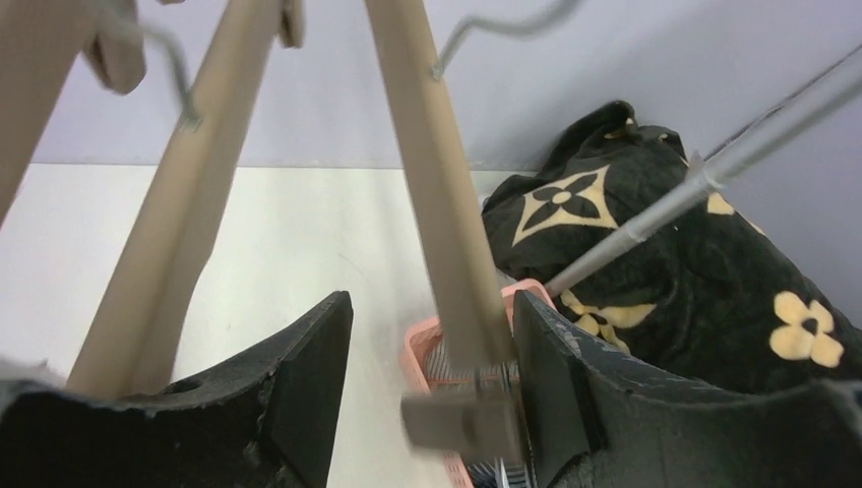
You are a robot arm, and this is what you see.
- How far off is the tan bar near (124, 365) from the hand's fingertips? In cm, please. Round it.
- 9 cm
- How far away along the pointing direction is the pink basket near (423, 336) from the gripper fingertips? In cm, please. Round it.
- 18 cm
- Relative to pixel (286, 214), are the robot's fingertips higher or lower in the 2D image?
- Lower
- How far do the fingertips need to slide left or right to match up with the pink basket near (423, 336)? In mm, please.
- Left: 15 mm
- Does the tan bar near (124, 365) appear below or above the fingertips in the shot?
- Below
